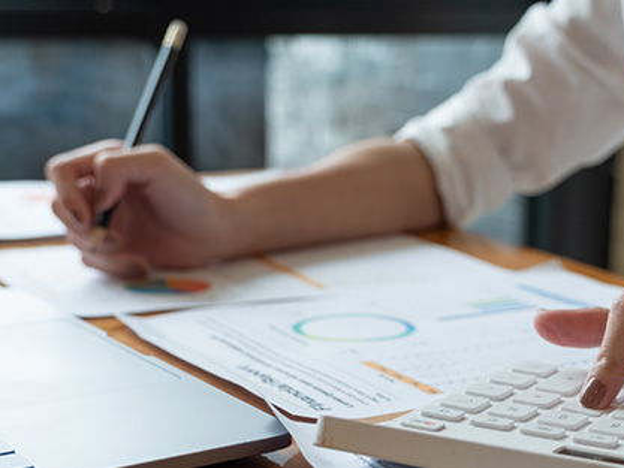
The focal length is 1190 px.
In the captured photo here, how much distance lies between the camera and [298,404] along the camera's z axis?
63cm

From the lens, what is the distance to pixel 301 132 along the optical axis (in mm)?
2584

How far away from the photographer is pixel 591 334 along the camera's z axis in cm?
63

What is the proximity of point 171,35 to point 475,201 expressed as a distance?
320 millimetres

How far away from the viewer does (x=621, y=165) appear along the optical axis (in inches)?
108

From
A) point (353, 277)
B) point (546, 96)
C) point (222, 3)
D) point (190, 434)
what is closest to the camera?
point (190, 434)

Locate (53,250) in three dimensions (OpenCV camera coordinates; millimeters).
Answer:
(-223, 14, 1049)

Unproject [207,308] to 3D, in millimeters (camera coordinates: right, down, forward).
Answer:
(-73, 53, 844)

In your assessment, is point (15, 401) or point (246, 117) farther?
point (246, 117)

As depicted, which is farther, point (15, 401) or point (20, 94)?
point (20, 94)

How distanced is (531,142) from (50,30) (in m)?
1.23

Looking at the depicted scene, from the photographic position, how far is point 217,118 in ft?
8.02

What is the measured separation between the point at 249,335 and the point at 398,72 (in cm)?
189

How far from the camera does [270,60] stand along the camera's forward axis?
2.46 meters

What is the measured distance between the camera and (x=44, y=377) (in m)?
0.66

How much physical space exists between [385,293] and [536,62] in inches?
14.9

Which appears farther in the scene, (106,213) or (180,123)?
(180,123)

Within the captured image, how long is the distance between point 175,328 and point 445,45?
1903 millimetres

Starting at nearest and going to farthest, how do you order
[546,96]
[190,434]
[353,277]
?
1. [190,434]
2. [353,277]
3. [546,96]

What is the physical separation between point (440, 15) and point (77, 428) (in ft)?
6.63

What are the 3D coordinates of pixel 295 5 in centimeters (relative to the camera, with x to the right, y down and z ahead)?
(-3, -45, 235)

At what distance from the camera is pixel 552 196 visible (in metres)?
2.75

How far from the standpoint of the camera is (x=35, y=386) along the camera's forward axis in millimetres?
638
